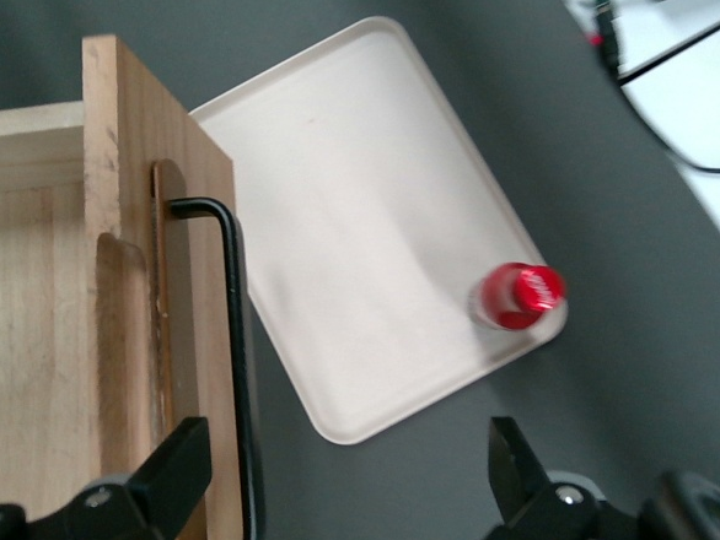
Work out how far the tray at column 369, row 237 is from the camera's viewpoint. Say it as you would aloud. Nineteen inches.
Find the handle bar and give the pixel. column 234, row 335
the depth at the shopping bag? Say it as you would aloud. Not found.
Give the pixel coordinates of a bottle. column 521, row 296
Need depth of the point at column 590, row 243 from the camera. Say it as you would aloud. Eighteen inches.
